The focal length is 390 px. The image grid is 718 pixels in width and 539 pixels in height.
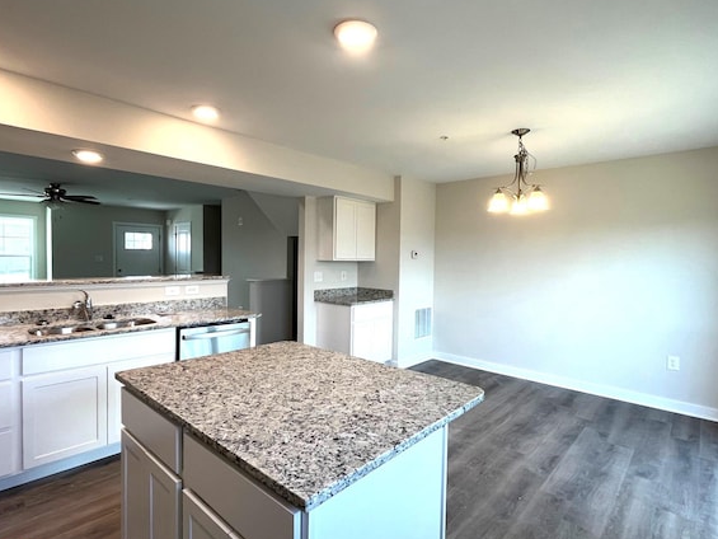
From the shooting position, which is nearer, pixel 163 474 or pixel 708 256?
pixel 163 474

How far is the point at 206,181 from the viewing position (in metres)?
3.62

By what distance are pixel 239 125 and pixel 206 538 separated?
8.68 feet

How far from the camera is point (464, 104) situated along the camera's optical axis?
2.53m

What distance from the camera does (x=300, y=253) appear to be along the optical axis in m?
4.50

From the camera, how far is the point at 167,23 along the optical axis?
1.67 m

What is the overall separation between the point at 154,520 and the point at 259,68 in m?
2.12

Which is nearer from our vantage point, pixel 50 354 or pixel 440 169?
pixel 50 354

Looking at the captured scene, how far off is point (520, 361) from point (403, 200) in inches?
92.7

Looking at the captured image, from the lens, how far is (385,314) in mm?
4686

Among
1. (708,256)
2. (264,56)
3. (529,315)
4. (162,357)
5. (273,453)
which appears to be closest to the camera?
(273,453)

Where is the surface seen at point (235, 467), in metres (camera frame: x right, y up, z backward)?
(-0.34, -0.54, -1.05)

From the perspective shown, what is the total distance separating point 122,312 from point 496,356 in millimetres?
4011

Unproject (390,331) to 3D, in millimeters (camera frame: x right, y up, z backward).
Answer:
(394, -760, -4772)

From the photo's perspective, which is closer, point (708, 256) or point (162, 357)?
point (162, 357)

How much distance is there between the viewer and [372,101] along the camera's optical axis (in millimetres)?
2481

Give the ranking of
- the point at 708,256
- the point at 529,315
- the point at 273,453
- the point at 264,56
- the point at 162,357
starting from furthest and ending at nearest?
the point at 529,315 → the point at 708,256 → the point at 162,357 → the point at 264,56 → the point at 273,453

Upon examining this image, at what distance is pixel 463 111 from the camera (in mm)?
2637

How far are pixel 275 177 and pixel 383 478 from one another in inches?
114

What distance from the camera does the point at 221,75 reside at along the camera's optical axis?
7.07ft

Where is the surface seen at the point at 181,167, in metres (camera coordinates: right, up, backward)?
(-1.40, 0.81, -3.04)

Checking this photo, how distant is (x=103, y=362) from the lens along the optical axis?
2546mm

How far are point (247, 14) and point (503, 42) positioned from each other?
1159mm
